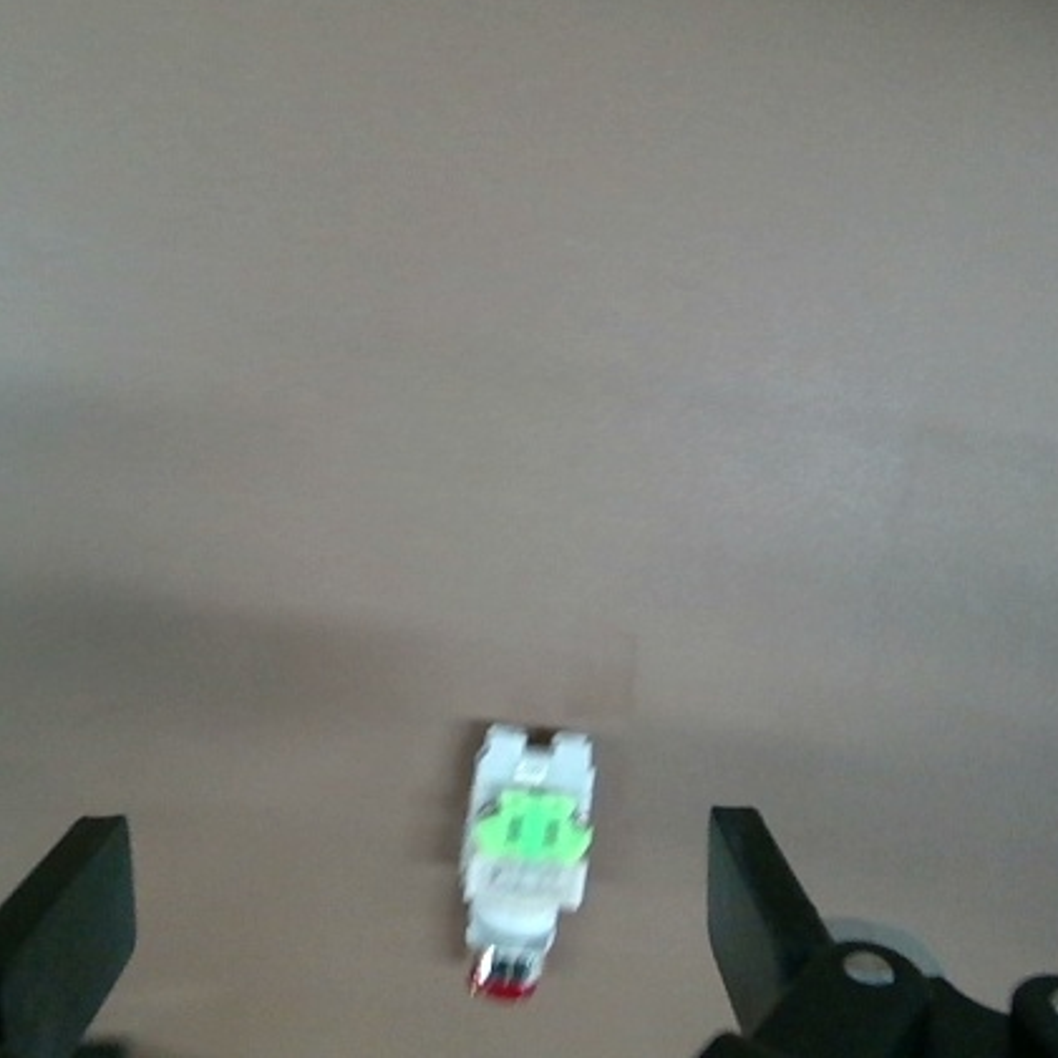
<question>how long the button in real life
Report lengths in centimeters.</question>
<answer>8.1 cm</answer>
<question>Width of the button greater than 1.9 cm?</question>
<answer>Yes</answer>
